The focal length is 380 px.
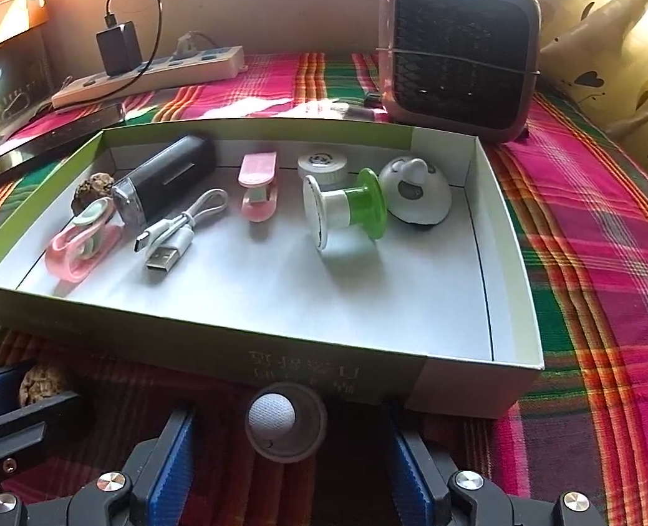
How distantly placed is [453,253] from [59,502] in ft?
0.580

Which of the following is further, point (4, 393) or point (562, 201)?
point (562, 201)

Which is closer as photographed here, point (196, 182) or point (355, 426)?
point (355, 426)

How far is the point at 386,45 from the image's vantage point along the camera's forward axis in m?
0.242

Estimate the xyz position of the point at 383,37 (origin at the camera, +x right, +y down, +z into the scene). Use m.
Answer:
(0.046, -0.164, 0.242)

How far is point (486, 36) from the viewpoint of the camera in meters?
0.209

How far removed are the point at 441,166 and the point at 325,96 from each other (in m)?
0.172

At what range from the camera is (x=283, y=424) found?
0.090m

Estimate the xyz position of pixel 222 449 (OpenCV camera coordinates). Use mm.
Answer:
(-32, 60, 111)

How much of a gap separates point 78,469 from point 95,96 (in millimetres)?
441

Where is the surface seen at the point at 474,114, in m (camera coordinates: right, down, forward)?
(0.108, -0.107, 0.246)

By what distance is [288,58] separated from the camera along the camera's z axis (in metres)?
0.446

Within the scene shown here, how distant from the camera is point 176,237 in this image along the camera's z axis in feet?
0.566

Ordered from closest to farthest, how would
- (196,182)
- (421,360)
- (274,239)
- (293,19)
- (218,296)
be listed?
(421,360) < (218,296) < (274,239) < (196,182) < (293,19)

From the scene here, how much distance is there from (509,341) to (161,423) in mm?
125

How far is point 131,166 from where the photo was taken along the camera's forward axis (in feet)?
0.772

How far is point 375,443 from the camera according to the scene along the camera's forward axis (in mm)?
114

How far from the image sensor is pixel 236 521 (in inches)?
3.70

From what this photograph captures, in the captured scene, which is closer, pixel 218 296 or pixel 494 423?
pixel 494 423

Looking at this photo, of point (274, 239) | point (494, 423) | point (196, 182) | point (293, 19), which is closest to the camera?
point (494, 423)

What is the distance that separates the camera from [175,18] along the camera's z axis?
0.456 meters

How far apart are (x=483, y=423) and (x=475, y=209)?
4.34 inches

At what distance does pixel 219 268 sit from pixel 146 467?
105mm
